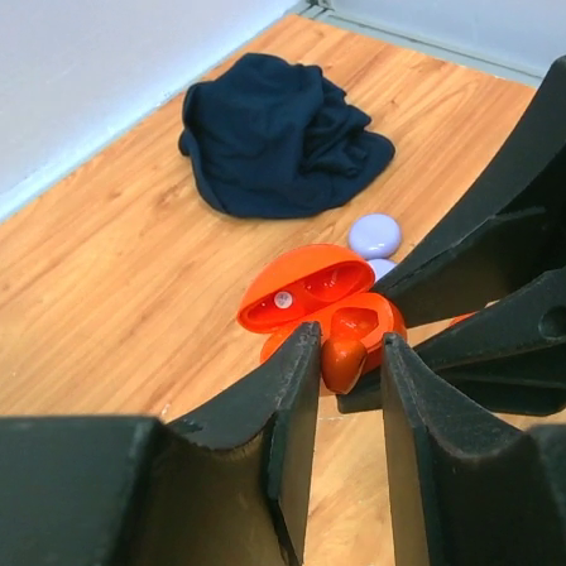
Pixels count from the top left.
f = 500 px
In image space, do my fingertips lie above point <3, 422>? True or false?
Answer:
True.
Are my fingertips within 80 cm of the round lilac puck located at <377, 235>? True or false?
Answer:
true
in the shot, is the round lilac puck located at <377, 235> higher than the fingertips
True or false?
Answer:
True.
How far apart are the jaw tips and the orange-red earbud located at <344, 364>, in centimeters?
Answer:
Around 0.8 cm to the orange-red earbud located at <344, 364>.
